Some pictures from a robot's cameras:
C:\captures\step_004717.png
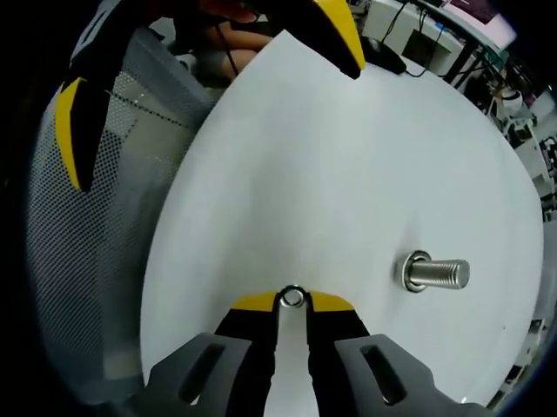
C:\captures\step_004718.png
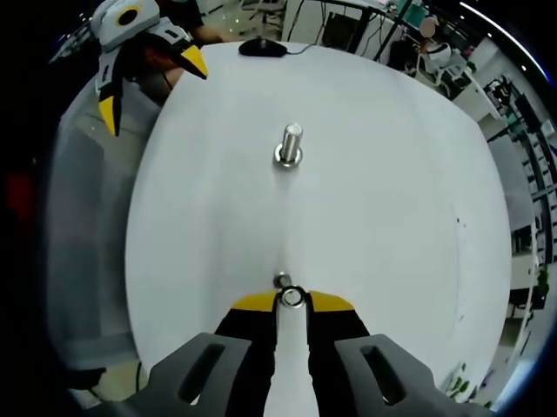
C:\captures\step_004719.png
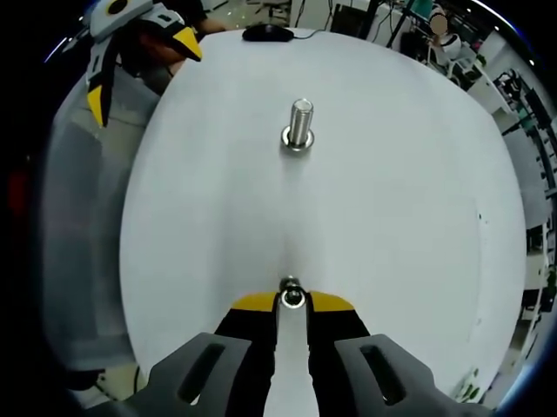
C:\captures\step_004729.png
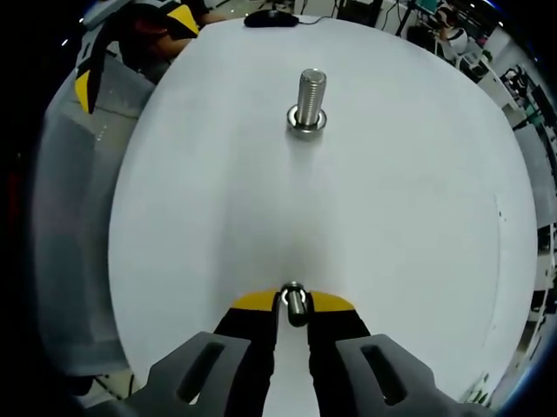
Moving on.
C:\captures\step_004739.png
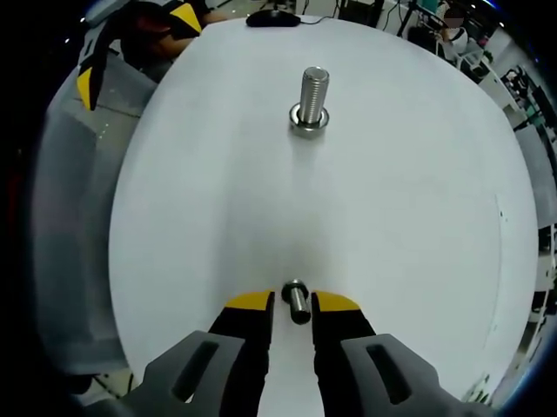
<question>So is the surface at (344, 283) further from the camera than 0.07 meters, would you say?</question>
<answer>Yes</answer>
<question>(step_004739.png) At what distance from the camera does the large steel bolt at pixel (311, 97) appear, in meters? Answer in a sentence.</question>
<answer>In camera coordinates, the large steel bolt at pixel (311, 97) has a depth of 0.117 meters.</answer>
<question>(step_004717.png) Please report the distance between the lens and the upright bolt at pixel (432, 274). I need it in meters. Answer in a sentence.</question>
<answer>The camera sees the upright bolt at pixel (432, 274) at a depth of 0.088 meters.</answer>
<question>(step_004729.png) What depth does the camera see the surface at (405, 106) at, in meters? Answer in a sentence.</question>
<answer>The camera sees the surface at (405, 106) at a depth of 0.177 meters.</answer>
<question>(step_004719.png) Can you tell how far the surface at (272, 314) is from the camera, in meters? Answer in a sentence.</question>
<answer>The surface at (272, 314) is at a depth of 0.077 meters.</answer>
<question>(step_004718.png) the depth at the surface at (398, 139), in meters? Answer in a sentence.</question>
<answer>The surface at (398, 139) lies at roughly 0.278 meters from the camera.</answer>
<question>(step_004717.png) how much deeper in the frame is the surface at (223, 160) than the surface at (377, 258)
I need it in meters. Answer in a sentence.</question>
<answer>Along the optical axis, the surface at (223, 160) is offset behind the surface at (377, 258) by 0.021 meters.</answer>
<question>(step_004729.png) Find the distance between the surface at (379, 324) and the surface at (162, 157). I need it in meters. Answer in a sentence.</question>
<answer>The actual distance between the surface at (379, 324) and the surface at (162, 157) is close to 0.270 meters.</answer>
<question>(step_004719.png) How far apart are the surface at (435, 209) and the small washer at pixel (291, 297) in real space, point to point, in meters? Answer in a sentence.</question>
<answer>The straight-line distance between the surface at (435, 209) and the small washer at pixel (291, 297) is 0.228 meters.</answer>
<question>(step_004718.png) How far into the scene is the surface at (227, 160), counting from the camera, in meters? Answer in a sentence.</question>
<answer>The surface at (227, 160) appears at a camera distance of 0.229 meters.</answer>
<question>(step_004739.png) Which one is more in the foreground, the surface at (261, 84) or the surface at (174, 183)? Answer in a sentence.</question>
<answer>Of the surface at (261, 84) and the surface at (174, 183), the lower depth value goes to the surface at (174, 183).</answer>
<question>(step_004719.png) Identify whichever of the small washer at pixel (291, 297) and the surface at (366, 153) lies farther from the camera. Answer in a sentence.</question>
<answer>As for the small washer at pixel (291, 297) and the surface at (366, 153), the farther away is the surface at (366, 153).</answer>
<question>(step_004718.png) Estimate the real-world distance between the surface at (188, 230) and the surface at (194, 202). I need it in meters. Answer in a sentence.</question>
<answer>The straight-line distance between the surface at (188, 230) and the surface at (194, 202) is 0.035 meters.</answer>
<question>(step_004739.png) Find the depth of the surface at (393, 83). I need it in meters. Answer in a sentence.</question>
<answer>The estimated depth of the surface at (393, 83) from the camera is 0.186 meters.</answer>
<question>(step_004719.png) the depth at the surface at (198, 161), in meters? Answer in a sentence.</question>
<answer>Along the camera's viewing axis, the surface at (198, 161) is 0.193 meters out.</answer>
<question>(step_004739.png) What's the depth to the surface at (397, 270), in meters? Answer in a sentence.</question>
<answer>The distance from the camera to the surface at (397, 270) is 0.137 meters.</answer>
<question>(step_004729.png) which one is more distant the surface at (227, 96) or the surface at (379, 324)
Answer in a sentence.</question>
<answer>Of the surface at (227, 96) and the surface at (379, 324), the one with the larger depth is the surface at (227, 96).</answer>
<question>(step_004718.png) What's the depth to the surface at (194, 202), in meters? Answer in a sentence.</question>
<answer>The photo places the surface at (194, 202) at a depth of 0.210 meters.</answer>
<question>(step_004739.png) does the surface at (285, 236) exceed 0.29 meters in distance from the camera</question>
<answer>No</answer>
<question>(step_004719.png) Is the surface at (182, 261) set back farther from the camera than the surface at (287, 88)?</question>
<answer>No</answer>
